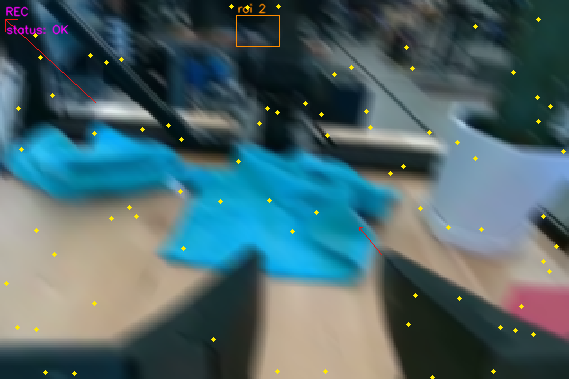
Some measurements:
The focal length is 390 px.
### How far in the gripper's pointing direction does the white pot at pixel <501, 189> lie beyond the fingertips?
0.284 meters

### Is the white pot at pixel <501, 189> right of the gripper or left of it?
right

